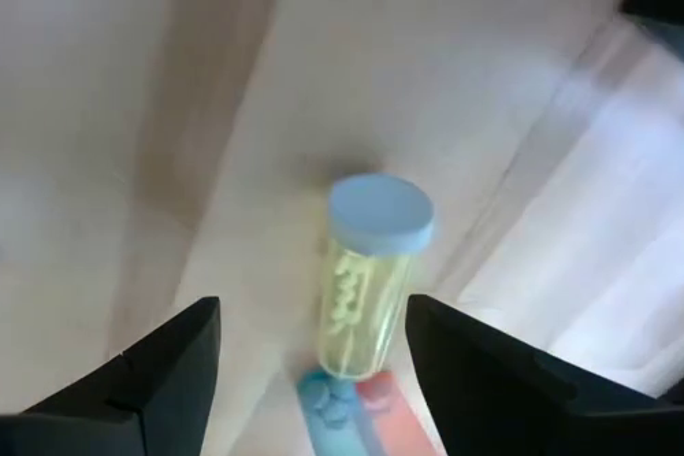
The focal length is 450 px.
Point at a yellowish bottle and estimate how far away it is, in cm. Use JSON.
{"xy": [380, 207], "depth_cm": 10.7}
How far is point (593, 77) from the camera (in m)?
0.119
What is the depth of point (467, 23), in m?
0.102
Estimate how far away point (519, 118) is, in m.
0.122
